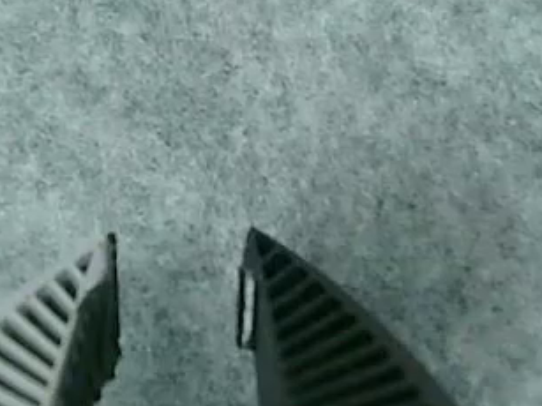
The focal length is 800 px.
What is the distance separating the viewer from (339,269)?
0.163 meters

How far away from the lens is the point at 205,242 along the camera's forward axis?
0.524 ft

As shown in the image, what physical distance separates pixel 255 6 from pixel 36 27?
44 mm

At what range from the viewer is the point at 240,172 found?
0.160 metres

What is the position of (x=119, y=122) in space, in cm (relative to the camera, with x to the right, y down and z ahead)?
(-3.0, -1.6, 15.6)

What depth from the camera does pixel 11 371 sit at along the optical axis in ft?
0.305

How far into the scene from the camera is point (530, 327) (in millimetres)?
173

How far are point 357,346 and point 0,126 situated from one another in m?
0.086

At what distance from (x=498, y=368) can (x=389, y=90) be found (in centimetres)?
6.1

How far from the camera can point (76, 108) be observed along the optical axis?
0.507 ft

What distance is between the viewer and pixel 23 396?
9.2 cm

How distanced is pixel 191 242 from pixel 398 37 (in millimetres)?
59

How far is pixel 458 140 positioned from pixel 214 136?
50 millimetres

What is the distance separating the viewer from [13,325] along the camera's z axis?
10.2cm

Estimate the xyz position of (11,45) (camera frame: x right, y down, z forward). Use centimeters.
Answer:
(-5.1, -3.1, 15.3)

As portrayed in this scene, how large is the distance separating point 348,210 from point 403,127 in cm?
2.0

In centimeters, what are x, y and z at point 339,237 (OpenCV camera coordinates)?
(1.4, 0.7, 16.3)

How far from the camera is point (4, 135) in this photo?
0.153 m
